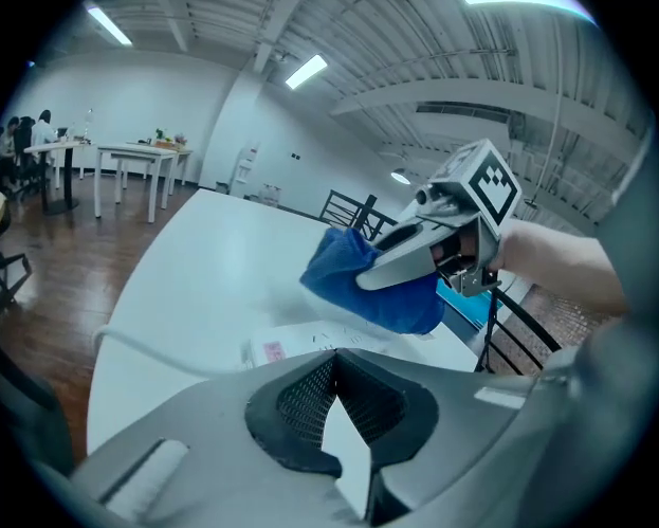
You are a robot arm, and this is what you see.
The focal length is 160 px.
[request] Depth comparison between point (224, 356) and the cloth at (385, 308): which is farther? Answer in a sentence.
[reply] Out of point (224, 356) and the cloth at (385, 308), the one further from the camera is the cloth at (385, 308).
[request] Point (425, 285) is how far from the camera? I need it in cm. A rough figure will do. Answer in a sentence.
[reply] Measured from the camera, point (425, 285) is 15 centimetres away.
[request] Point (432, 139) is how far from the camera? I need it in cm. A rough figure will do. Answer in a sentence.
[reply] In camera coordinates, point (432, 139) has a depth of 223 centimetres.
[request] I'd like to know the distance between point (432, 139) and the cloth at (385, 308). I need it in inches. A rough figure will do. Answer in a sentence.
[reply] distance from point (432, 139) to the cloth at (385, 308) is roughly 145 inches
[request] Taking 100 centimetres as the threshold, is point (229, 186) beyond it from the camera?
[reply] Yes.
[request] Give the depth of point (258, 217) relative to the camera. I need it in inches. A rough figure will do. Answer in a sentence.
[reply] The range from the camera to point (258, 217) is 17 inches.
